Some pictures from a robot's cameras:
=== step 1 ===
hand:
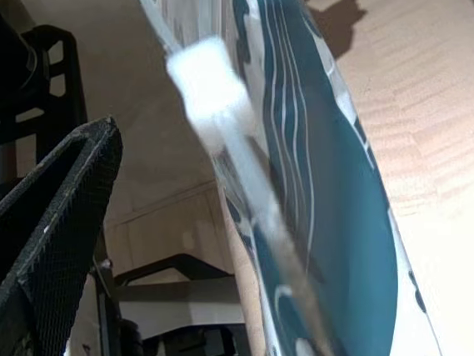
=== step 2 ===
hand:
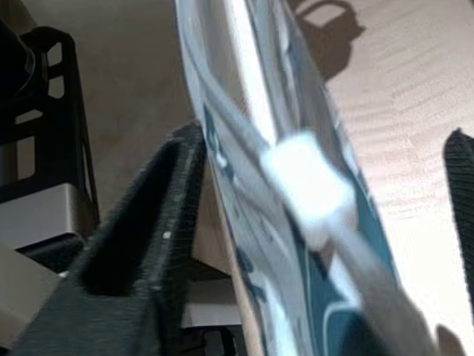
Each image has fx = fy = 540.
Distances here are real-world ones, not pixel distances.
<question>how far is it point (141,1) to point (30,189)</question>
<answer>128.1 centimetres</answer>
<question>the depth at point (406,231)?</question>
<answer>29.2 centimetres</answer>
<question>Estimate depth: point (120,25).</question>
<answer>163.9 centimetres</answer>
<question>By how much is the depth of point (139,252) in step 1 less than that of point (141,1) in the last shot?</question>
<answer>46.1 centimetres</answer>
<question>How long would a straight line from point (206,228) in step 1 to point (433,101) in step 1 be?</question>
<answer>87.6 centimetres</answer>
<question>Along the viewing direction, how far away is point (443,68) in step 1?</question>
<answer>34.0 centimetres</answer>
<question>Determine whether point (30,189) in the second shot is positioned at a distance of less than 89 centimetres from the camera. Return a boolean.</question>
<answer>true</answer>
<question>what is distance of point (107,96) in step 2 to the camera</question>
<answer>149.5 centimetres</answer>
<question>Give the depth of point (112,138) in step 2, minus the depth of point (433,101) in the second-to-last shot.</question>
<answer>107.7 centimetres</answer>
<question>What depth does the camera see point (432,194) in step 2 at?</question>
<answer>29.8 centimetres</answer>
